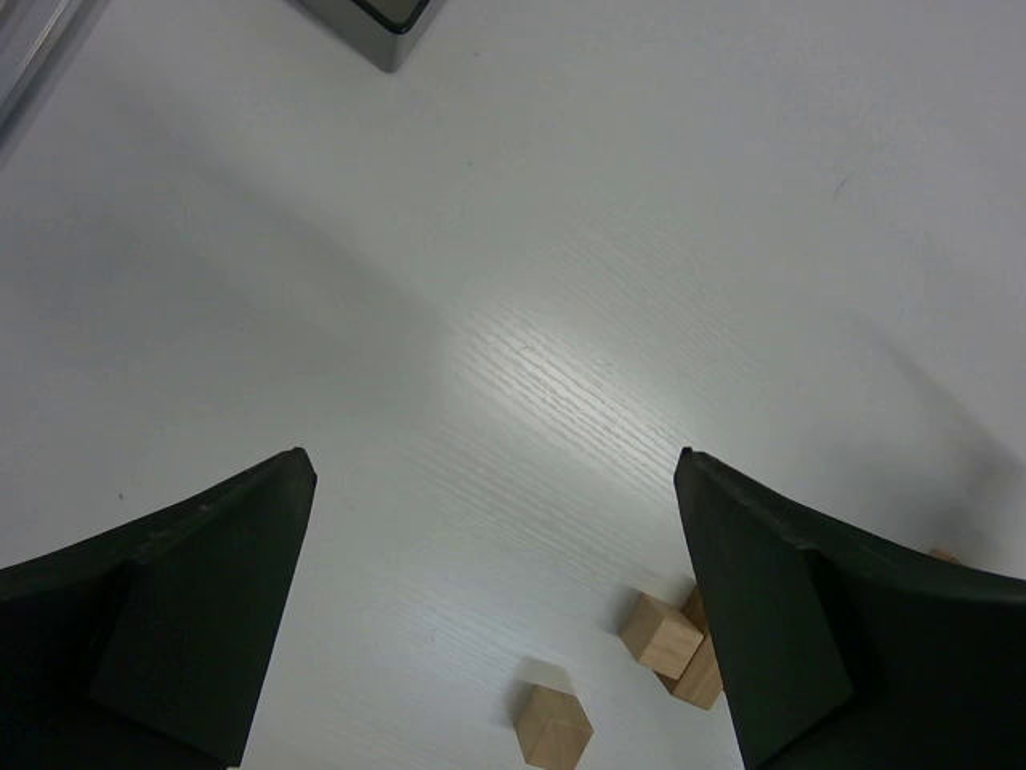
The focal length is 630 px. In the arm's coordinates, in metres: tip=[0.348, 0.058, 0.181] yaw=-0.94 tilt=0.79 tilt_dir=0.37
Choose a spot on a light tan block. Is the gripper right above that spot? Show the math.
Light tan block: pixel (661, 637)
Spot straight below the gripper: (417, 386)
Offset right in the image: about 0.126 m
Offset up in the image: about -0.141 m
Image right, in the arm's axes = (cos(yaw), sin(yaw)) = (cos(-0.94), sin(-0.94)) = (0.590, -0.808)
Image up, in the arm's axes = (-sin(yaw), cos(yaw)) = (0.808, 0.590)
Move = offset right * image right + offset up * image up = 0.126 * (0.590, -0.808) + (-0.141) * (0.808, 0.590) = (-0.040, -0.185) m
New position = tip + move = (0.348, 0.058) + (-0.040, -0.185) = (0.308, -0.127) m
Distance to move = sqrt((-0.040)^2 + (-0.185)^2) = 0.189 m
Lined up (within 0.02 m)? 0.189 >= 0.02, so no
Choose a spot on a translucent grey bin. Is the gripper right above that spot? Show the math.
Translucent grey bin: pixel (382, 31)
Spot straight below the gripper: (417, 386)
Offset right in the image: about -0.016 m
Offset up in the image: about 0.142 m
Image right, in the arm's axes = (cos(yaw), sin(yaw)) = (cos(-0.94), sin(-0.94)) = (0.590, -0.808)
Image up, in the arm's axes = (-sin(yaw), cos(yaw)) = (0.808, 0.590)
Move = offset right * image right + offset up * image up = -0.016 * (0.590, -0.808) + 0.142 * (0.808, 0.590) = (0.105, 0.097) m
New position = tip + move = (0.348, 0.058) + (0.105, 0.097) = (0.453, 0.155) m
Distance to move = sqrt(0.105^2 + 0.097^2) = 0.143 m
Lined up (within 0.02 m)? 0.143 >= 0.02, so no
